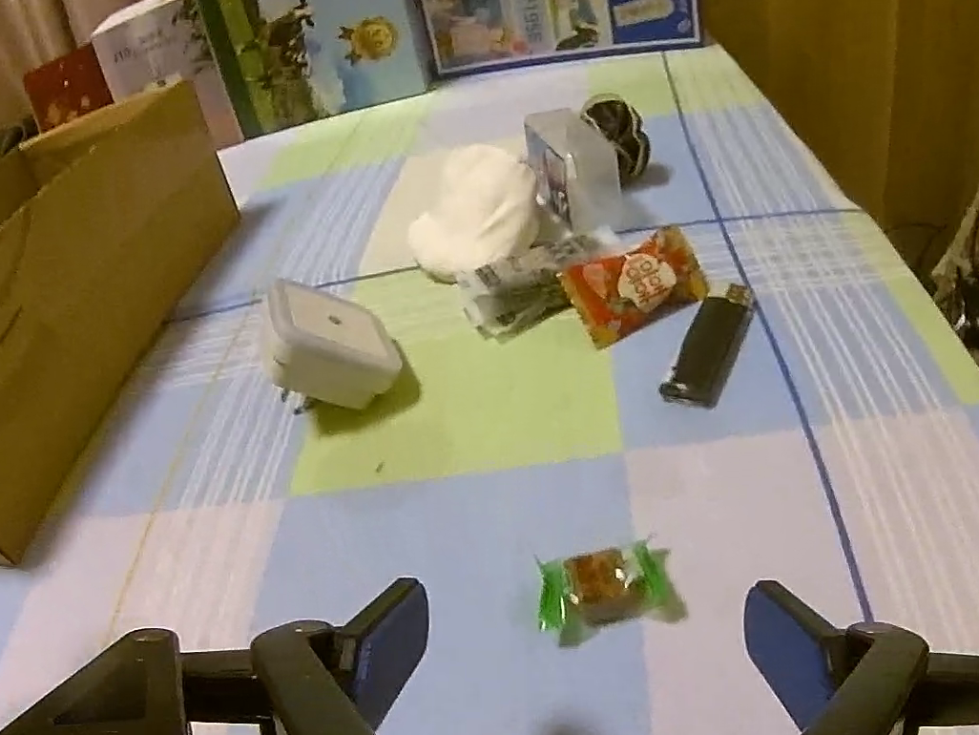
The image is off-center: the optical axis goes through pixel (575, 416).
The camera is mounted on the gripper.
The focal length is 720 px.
(1) I need the 3D location of the white charger in the camera's coordinate frame (x right, y down, z forward). What is it in cm?
Solution: (-10.9, -3.4, 29.3)
(2) Give three numbers, x, y, z, in cm: the position of the red snack packet relative to the camera, with axes x right, y down, z forward.
Solution: (2.4, -6.6, 33.5)
(3) Along the camera axes (x right, y down, z forward), how far is the black lighter from the camera in each direction? Give signed values in cm.
Solution: (5.4, -3.2, 31.2)
(4) Determine the 3D coordinates of the green-wrapped candy in the camera frame, defined as x right, y down, z forward, and express them in cm.
Solution: (0.6, 5.4, 23.2)
